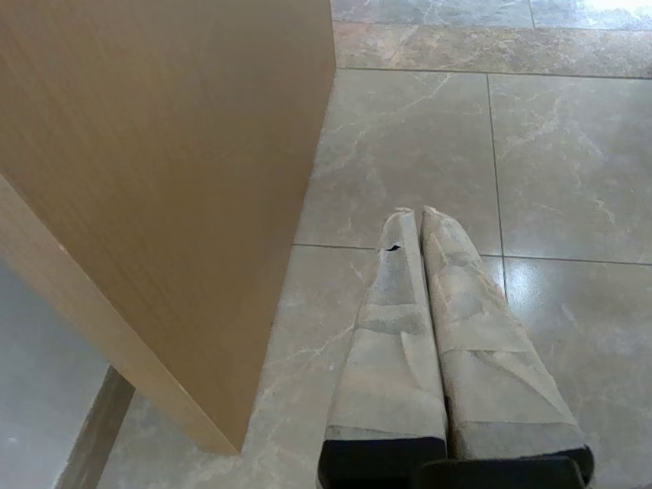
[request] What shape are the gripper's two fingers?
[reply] They are long and taper toward narrow tips.
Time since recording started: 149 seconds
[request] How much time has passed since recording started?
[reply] 149 seconds
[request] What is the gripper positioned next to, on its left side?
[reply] A wooden door or panel
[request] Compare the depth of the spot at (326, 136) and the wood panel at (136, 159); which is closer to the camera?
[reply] wood panel at (136, 159)
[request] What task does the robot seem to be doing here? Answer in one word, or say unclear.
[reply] Unclear
